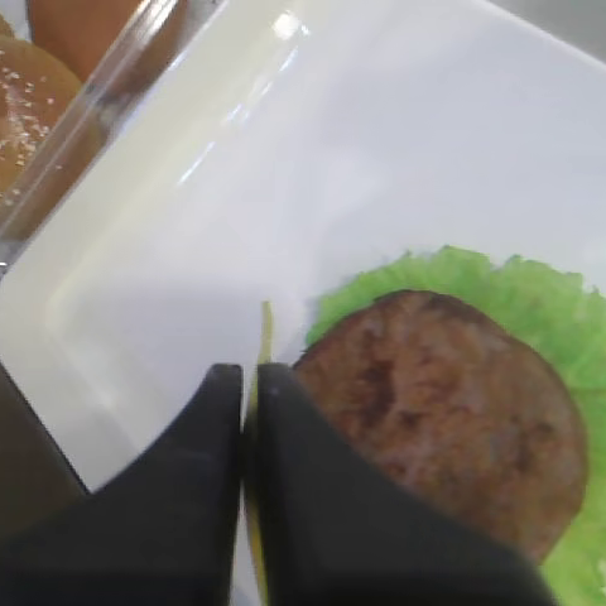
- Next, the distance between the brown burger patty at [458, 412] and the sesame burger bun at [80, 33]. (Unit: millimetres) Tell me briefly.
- Estimated: 233 millimetres.
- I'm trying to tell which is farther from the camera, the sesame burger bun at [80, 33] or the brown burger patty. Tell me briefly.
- I'd go with the sesame burger bun.
